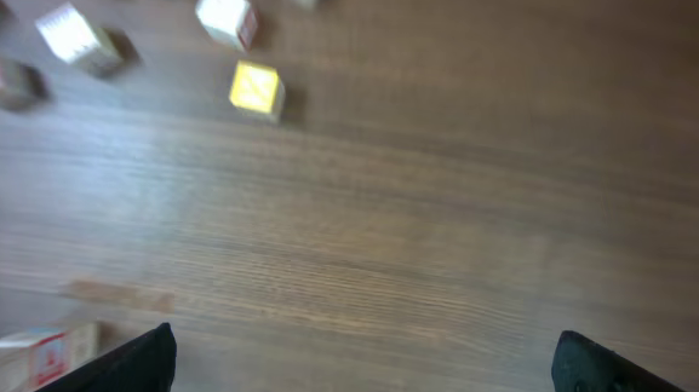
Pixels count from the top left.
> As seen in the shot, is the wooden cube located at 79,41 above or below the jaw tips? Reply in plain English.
The wooden cube located at 79,41 appears above the jaw tips in the shot.
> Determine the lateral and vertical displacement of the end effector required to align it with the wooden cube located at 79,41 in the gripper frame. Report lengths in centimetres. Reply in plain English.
I'd say 21.5 cm to the left and 6.2 cm up.
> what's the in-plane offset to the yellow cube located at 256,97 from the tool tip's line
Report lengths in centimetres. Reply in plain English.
8.2 cm to the left and 2.4 cm up to line up with the yellow cube located at 256,97.
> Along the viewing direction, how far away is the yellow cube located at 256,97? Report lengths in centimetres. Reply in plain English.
Estimated at 29.1 cm.
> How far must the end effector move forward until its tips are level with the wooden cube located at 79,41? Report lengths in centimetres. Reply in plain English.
I'd say 24.2 cm.
